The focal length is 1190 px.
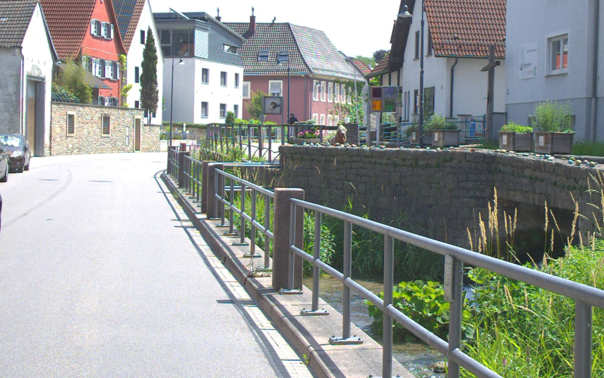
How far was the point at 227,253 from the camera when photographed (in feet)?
60.9

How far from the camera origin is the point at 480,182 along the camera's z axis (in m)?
19.5

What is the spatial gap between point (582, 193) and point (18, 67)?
153 ft

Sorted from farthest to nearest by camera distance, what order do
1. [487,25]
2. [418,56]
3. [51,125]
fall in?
[51,125]
[418,56]
[487,25]

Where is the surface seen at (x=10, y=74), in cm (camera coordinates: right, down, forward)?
(-1442, -562, 5887)

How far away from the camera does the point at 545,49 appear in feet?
132

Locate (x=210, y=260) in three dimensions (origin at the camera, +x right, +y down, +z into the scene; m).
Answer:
(-1.35, 1.03, 17.51)

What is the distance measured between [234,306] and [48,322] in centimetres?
225

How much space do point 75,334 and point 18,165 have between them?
28.7m

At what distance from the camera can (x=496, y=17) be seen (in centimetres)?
5097

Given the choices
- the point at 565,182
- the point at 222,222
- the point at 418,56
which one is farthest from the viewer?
the point at 418,56

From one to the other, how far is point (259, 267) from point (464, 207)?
606 centimetres

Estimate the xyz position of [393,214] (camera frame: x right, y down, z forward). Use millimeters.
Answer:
(1625, 454, 21305)

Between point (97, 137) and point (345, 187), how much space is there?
49761mm

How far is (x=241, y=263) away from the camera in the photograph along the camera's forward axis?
1647 cm

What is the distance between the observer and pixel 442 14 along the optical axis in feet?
166

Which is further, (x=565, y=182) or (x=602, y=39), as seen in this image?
(x=602, y=39)

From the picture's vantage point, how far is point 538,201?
58.7ft

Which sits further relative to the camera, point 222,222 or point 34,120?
point 34,120

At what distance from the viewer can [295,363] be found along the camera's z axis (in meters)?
9.18

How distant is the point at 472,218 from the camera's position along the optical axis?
19.7 m

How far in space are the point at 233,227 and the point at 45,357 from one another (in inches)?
497

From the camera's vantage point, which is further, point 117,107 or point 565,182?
point 117,107
